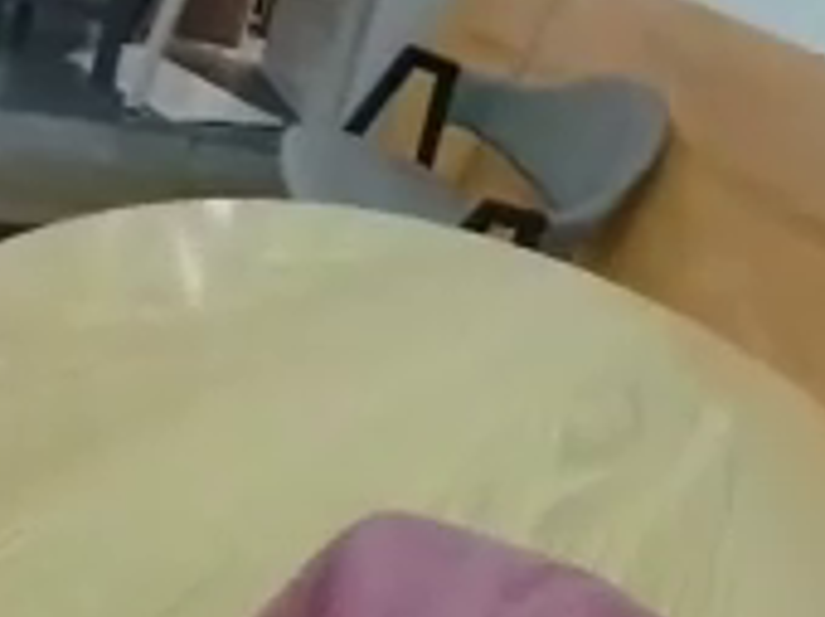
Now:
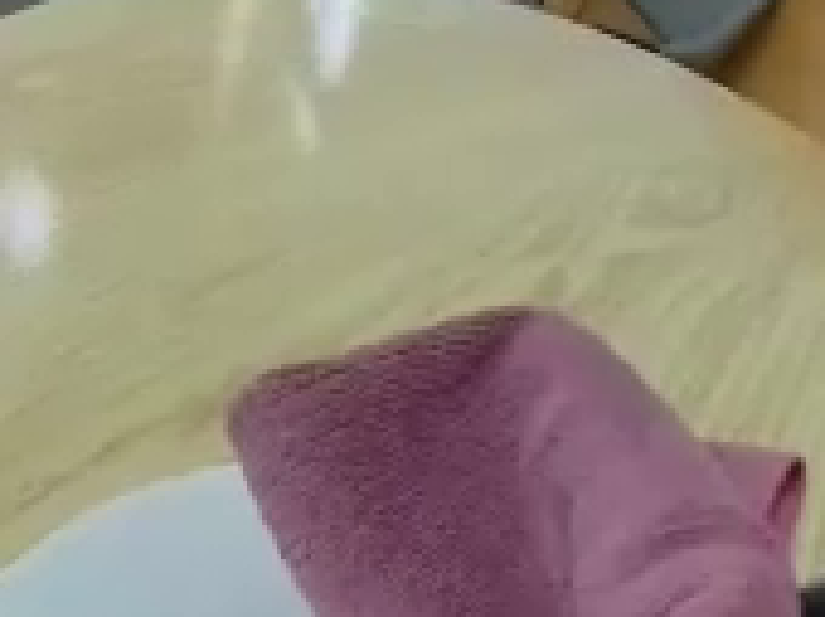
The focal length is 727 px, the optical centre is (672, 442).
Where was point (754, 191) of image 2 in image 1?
[661, 403]
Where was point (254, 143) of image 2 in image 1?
[196, 422]
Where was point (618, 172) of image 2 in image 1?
[537, 407]
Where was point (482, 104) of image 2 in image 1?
[404, 347]
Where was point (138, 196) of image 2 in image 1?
[93, 498]
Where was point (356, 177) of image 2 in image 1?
[298, 453]
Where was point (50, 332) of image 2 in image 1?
out of view
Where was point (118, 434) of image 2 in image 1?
out of view
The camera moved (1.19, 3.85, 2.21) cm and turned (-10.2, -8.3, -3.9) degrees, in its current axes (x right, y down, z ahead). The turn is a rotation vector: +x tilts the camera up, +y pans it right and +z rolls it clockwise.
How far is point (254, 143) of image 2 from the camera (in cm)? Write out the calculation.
In image 1: (196, 422)
Lens distortion: too large to triangulate
Depth by eye ~ 19.7 cm
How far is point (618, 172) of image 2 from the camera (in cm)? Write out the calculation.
In image 1: (537, 407)
Lens distortion: too large to triangulate
Depth by eye ~ 29.5 cm
